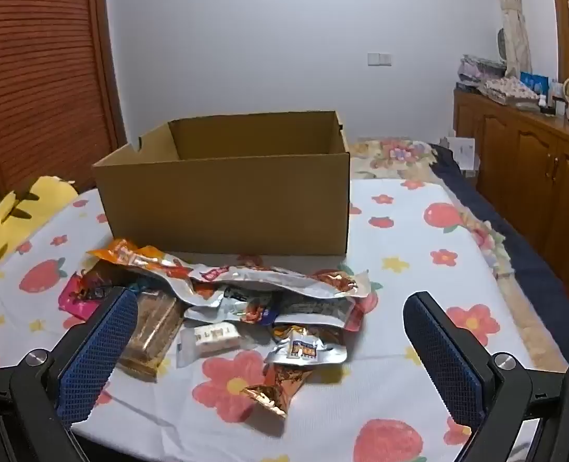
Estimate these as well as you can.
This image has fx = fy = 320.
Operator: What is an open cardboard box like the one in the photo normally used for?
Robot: storing or shipping things
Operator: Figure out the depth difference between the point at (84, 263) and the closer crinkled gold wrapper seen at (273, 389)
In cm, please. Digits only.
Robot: 16.9
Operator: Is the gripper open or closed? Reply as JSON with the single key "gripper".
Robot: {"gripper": "open"}
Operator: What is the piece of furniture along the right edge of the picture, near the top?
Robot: It is a brown wooden cabinet.
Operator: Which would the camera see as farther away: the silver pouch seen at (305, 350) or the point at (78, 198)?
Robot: point at (78, 198)
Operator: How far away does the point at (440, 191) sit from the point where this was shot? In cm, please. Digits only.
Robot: 48.3
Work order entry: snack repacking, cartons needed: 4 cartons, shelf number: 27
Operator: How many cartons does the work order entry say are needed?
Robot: The work order says 4 cartons are needed.
